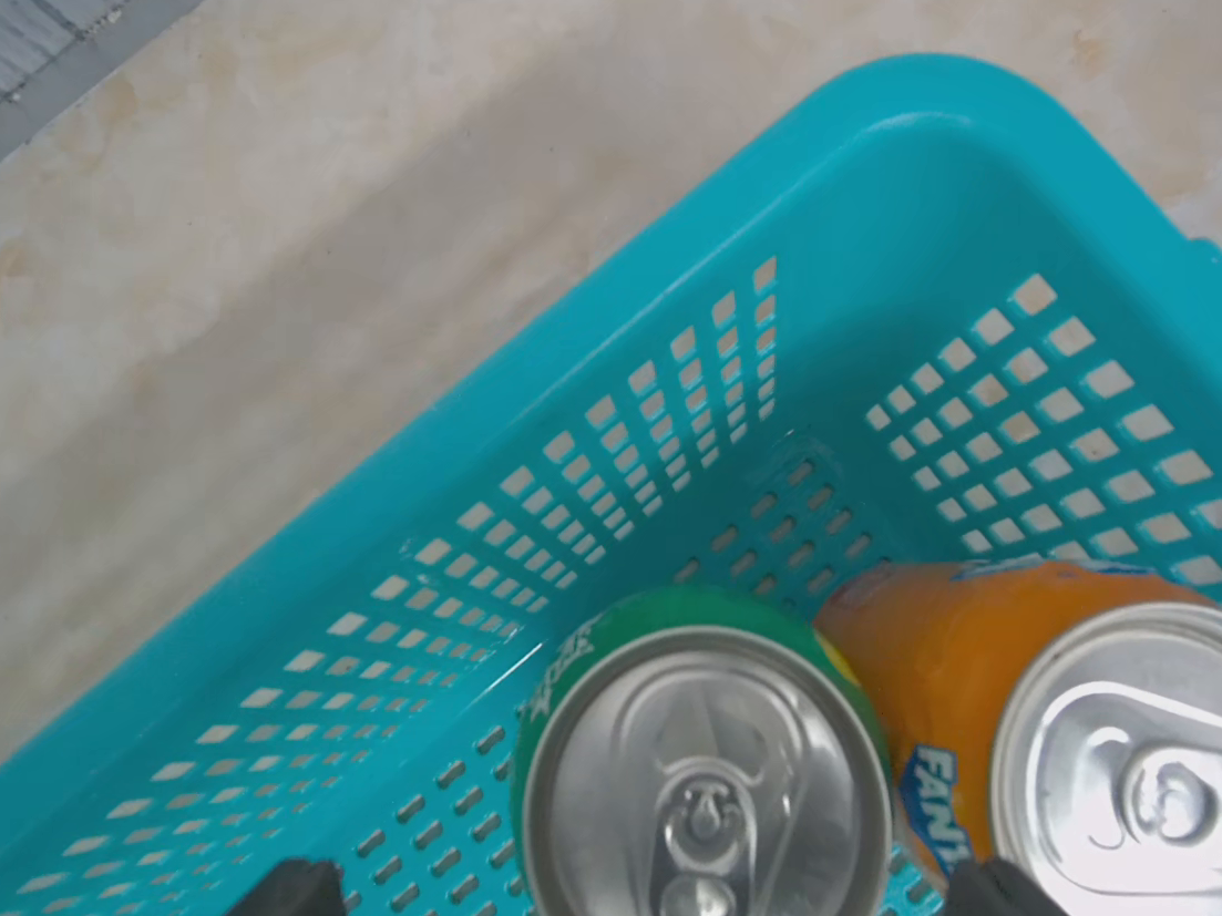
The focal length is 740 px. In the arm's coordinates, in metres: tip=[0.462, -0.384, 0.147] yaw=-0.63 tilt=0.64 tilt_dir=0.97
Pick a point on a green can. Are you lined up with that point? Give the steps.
Green can: at (708, 826)
Spot straight below the gripper: (622, 849)
Error right in the image ≈ 0.012 m
Error up in the image ≈ 0.002 m
Image right, in the arm's axes = (cos(yaw), sin(yaw)) = (cos(-0.63), sin(-0.63)) = (0.808, -0.589)
Image up, in the arm's axes = (-sin(yaw), cos(yaw)) = (0.589, 0.808)
Move = error right * image right + error up * image up = 0.012 * (0.808, -0.589) + 0.002 * (0.589, 0.808) = (0.011, -0.005) m
Target = tip + move = (0.462, -0.384) + (0.011, -0.005) = (0.473, -0.389) m
Distance to move = sqrt(0.011^2 + (-0.005)^2) = 0.012 m
Lined up (within 0.02 m)? 0.012 < 0.02, so yes
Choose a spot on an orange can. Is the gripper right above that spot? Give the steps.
Orange can: at (1179, 804)
Spot straight below the gripper: (622, 849)
Error right in the image ≈ 0.077 m
Error up in the image ≈ 0.005 m
Image right, in the arm's axes = (cos(yaw), sin(yaw)) = (cos(-0.63), sin(-0.63)) = (0.808, -0.589)
Image up, in the arm's axes = (-sin(yaw), cos(yaw)) = (0.589, 0.808)
Move = error right * image right + error up * image up = 0.077 * (0.808, -0.589) + 0.005 * (0.589, 0.808) = (0.065, -0.041) m
Target = tip + move = (0.462, -0.384) + (0.065, -0.041) = (0.527, -0.425) m
Distance to move = sqrt(0.065^2 + (-0.041)^2) = 0.077 m
Lined up (within 0.02 m)? 0.077 >= 0.02, so no
